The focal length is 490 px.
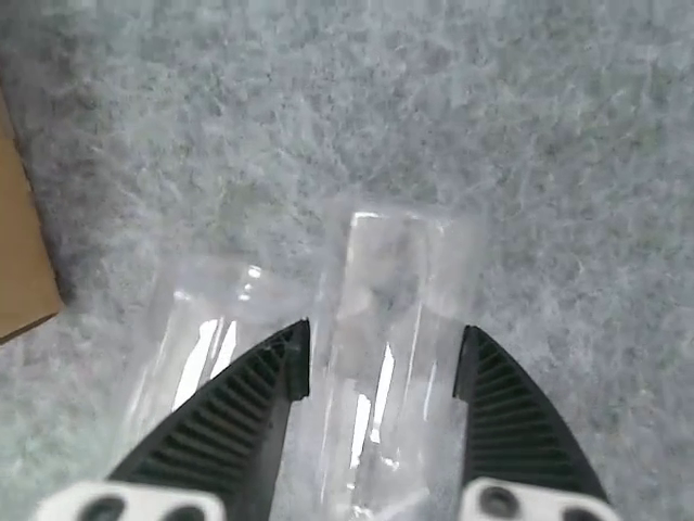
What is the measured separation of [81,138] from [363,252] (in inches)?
3.61

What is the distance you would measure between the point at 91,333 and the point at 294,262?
70 mm

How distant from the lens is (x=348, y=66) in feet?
0.46

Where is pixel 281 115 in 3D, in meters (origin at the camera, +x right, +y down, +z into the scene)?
(-0.022, -0.043, 0.144)

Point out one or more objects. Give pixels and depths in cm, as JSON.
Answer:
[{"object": "bottle", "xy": [396, 262], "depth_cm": 14.9}]

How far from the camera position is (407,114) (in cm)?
14.2

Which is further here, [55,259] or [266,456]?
[55,259]

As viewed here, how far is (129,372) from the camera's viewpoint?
0.16 meters

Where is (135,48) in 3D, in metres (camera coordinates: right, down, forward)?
(-0.065, -0.062, 0.143)

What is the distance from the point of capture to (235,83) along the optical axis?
14.3 cm

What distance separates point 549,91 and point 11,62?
0.16 m

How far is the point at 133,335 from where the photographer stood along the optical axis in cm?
15.7

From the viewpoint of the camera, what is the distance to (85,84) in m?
0.14

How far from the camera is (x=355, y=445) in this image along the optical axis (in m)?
0.16

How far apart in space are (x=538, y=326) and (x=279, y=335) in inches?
3.13

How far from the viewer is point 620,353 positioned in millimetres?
150
